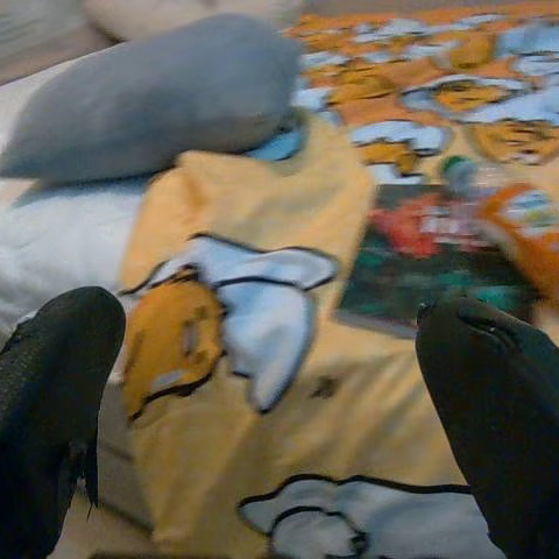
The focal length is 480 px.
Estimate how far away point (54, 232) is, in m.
0.605
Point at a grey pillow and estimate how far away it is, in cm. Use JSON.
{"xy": [209, 84], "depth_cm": 53.0}
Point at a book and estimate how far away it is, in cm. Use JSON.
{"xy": [424, 253], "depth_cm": 41.2}
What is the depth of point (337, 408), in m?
0.369
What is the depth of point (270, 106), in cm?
51.9
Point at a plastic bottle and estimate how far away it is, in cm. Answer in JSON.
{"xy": [553, 247], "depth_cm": 32.8}
